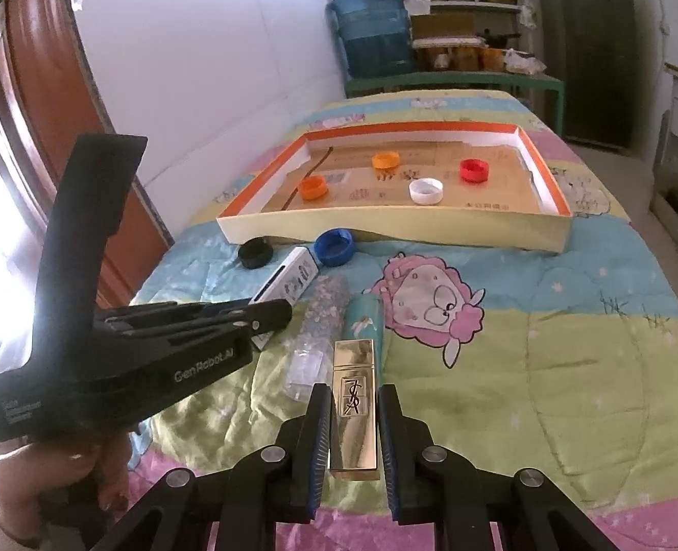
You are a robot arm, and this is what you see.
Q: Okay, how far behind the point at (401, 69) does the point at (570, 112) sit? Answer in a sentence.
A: The depth offset of the point at (570, 112) relative to the point at (401, 69) is 45.6cm.
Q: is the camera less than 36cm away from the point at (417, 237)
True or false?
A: True.
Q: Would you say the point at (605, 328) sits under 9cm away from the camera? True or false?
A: False.
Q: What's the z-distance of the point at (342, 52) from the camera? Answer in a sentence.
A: From the viewpoint of this photo, the point at (342, 52) is 98.2cm away.
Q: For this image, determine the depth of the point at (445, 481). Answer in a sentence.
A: Relative to the camera, the point at (445, 481) sits at a depth of 5.7cm.
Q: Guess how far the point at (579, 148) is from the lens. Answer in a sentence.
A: The point at (579, 148) lies at roughly 149.7cm from the camera.
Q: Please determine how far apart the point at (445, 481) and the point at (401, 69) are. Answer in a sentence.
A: The segment joining the point at (445, 481) and the point at (401, 69) has a length of 122.5cm.
